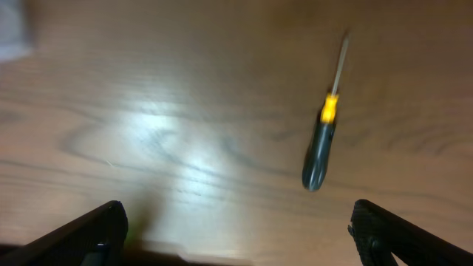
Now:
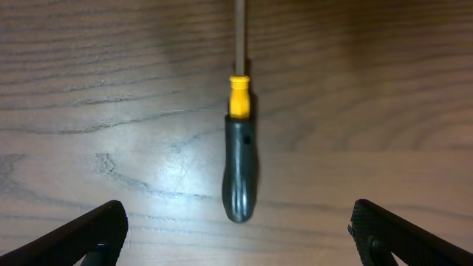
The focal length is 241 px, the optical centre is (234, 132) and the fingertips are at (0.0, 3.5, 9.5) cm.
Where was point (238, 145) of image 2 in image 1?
[322, 140]
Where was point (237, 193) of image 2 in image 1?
[316, 171]
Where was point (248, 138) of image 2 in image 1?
[330, 136]
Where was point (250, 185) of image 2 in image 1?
[325, 167]
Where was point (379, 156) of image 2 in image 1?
[411, 157]
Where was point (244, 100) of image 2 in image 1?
[332, 112]
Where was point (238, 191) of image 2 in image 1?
[316, 171]
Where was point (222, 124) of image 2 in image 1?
[311, 125]
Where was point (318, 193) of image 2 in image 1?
[364, 178]
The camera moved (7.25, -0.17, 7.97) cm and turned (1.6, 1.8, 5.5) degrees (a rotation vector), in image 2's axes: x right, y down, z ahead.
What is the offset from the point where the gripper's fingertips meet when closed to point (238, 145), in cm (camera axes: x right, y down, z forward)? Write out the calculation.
Match in image 1: (322, 140)
Lens distortion: small
Corrected for the turn = (322, 140) rotated by (-1.6, -1.8, -5.5) degrees = (314, 139)
Parallax in x = 314 − 238 = 76 px
Pixels from centre = 314 − 234 = 80 px
Depth = (focal length × move right − pixels from centre × move ahead) ÷ parallax = (241 × 7.25 − 80 × 7.97) ÷ 76 = (1747.25 − 637.6) ÷ 76 = 1109.65 ÷ 76 = 14.6 cm
Right of the camera = (x − centre x) × depth ÷ focal length = (238 − 234) × 14.6 ÷ 241 = 0.2 cm
Down from the camera = (y − centre y) × depth ÷ focal length = (145 − 132) × 14.6 ÷ 241 = 0.8 cm
Offset = (right, down, depth) − fingertips = (0.2, 0.8, 14.6) − (0.0, 3.5, 9.5) = (0.2, -2.7, 5.1) cm
Between the fingers? no
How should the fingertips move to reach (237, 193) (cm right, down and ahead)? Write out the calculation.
Match in image 1: (316, 171)
Lens distortion: small
Corrected for the turn = (316, 171) rotated by (-1.6, -1.8, -5.5) degrees = (312, 170)
Parallax in x = 312 − 237 = 75 px
Pixels from centre = 312 − 234 = 78 px
Depth = (focal length × move right − pixels from centre × move ahead) ÷ parallax = (241 × 7.25 − 78 × 7.97) ÷ 75 = (1747.25 − 621.66) ÷ 75 = 1125.59 ÷ 75 = 15.0 cm
Right of the camera = (x − centre x) × depth ÷ focal length = (237 − 234) × 15.0 ÷ 241 = 0.2 cm
Down from the camera = (y − centre y) × depth ÷ focal length = (193 − 132) × 15.0 ÷ 241 = 3.8 cm
Offset = (right, down, depth) − fingertips = (0.2, 3.8, 15.0) − (0.0, 3.5, 9.5) = (0.2, 0.3, 5.5) cm
Between the fingers? no
